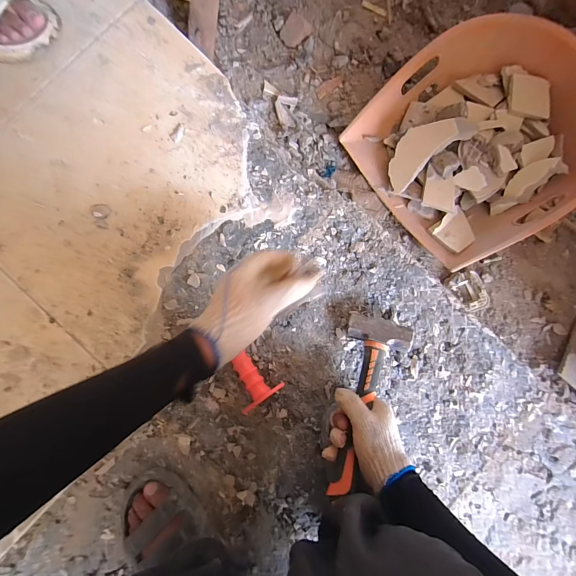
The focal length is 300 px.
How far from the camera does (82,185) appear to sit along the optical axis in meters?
0.520

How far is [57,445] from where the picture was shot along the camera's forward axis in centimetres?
25.6

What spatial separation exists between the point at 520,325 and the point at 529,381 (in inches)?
5.46

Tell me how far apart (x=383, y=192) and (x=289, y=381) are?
42.6cm

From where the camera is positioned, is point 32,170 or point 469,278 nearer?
point 32,170

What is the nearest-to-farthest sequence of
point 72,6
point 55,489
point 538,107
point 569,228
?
point 55,489
point 72,6
point 538,107
point 569,228

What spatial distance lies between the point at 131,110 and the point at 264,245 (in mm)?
332

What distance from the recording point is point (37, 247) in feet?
1.698

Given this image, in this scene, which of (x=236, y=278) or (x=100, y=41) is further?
(x=100, y=41)

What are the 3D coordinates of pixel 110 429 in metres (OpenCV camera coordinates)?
(-0.165, 0.131, 0.280)

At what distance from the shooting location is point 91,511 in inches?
19.82

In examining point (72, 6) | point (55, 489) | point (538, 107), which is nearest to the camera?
point (55, 489)

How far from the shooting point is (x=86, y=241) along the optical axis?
0.517 m

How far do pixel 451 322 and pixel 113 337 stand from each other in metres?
0.591

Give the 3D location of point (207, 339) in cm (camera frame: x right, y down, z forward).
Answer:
(-8.1, 5.2, 30.3)

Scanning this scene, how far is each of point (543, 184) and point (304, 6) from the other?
0.648m

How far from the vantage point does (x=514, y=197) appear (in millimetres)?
607

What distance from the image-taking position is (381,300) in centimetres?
54.3

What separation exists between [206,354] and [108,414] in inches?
3.96

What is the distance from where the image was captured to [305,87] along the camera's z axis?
67.9 centimetres

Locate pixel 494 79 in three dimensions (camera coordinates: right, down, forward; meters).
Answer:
(0.429, -0.433, 0.626)

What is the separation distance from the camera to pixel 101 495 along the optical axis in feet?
1.664
